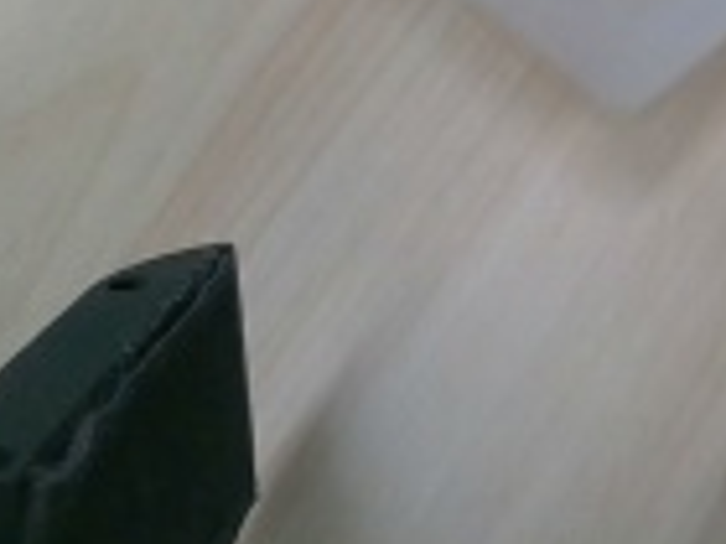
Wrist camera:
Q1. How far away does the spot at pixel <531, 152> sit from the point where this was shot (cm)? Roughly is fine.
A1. I'd say 13 centimeters.

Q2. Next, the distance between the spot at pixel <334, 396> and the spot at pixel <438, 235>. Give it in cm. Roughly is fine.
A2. Just about 2 centimeters.

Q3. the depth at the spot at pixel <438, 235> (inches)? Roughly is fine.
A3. It's 5 inches away.

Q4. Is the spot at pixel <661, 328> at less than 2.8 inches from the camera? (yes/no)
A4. no

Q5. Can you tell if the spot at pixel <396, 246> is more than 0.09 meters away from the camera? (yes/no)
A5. yes

